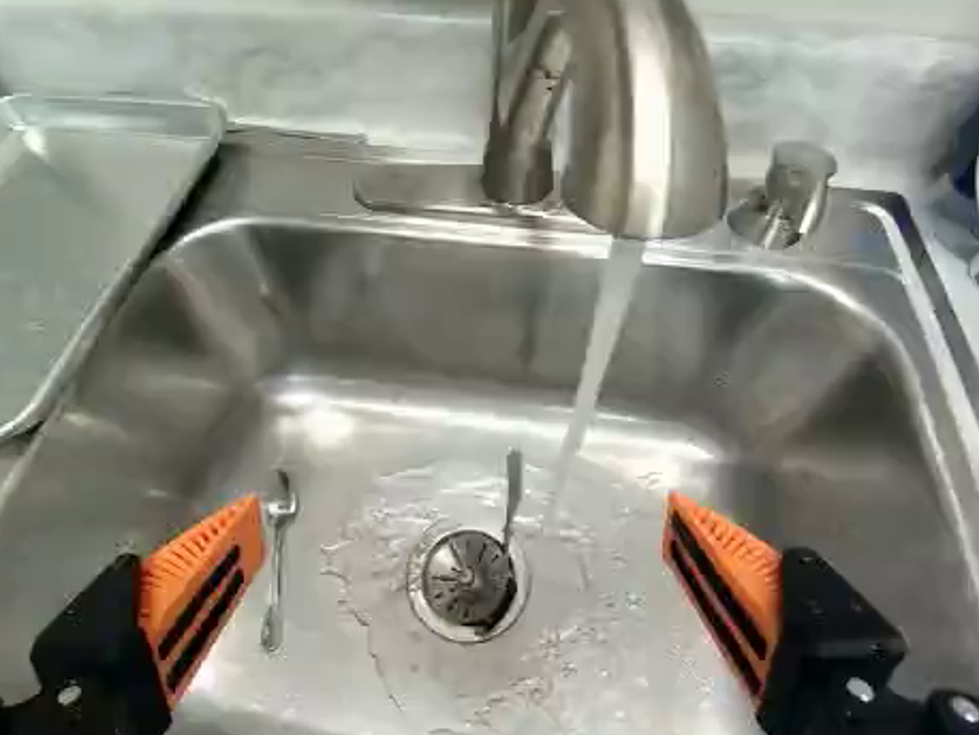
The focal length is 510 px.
How wide is the drain near (467,577) where the fingers would close on it?
11cm

Depth reading at the faucet near (608,22)?
16cm

What's the distance to the drain near (467,577) from the camera position?
48cm

